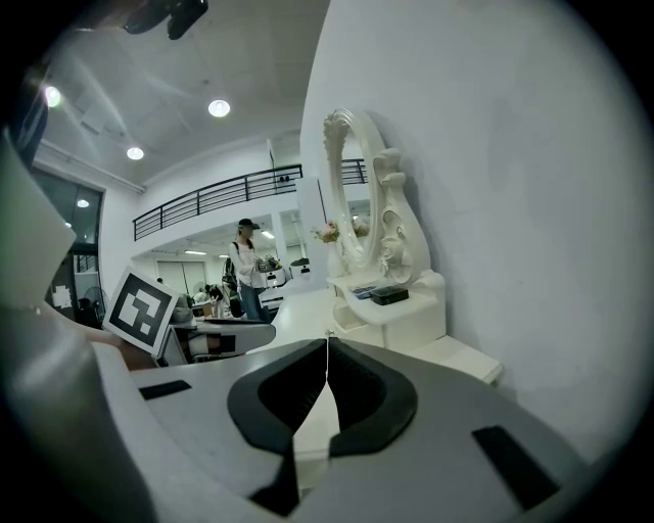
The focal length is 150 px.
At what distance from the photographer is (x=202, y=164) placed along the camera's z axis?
3564mm

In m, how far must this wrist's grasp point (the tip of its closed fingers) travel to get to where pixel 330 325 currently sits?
0.228

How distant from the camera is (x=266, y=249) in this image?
400.5cm

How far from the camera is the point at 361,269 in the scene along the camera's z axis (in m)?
0.628

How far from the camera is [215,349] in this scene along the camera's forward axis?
0.436ft

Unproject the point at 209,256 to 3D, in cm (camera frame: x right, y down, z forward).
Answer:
(-401.8, -19.4, 451.3)

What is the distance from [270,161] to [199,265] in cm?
411.3

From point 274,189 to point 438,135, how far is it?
13.947 feet

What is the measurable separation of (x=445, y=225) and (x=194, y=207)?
217.99 inches

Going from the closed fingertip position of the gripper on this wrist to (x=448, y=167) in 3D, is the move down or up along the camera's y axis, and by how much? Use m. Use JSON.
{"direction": "up", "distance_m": 0.230}

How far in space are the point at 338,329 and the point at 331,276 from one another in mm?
623

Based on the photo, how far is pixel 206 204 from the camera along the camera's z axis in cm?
361.5

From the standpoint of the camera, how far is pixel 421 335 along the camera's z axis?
247 mm

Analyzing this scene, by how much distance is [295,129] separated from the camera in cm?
351.2

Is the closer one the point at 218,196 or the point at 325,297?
the point at 325,297

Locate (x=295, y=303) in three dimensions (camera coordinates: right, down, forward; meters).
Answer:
(-0.173, 0.224, 0.808)

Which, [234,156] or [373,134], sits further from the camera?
[234,156]

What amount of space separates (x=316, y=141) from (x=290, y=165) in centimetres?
295.0

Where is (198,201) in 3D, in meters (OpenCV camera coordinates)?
(-3.799, -1.794, 3.583)

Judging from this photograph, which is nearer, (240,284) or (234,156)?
(240,284)

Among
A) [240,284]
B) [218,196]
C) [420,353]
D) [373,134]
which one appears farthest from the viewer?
[218,196]

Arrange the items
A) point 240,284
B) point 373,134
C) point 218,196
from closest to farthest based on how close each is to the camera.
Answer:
point 373,134
point 240,284
point 218,196

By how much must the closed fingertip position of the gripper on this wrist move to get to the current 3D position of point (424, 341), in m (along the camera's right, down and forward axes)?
(0.192, 0.099, 0.142)

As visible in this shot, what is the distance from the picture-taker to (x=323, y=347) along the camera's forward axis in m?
0.095

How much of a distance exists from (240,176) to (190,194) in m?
1.745

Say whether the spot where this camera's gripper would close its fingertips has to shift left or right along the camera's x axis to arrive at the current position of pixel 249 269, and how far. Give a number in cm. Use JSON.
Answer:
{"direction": "left", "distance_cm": 88.8}

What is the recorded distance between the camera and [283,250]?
3.721 meters
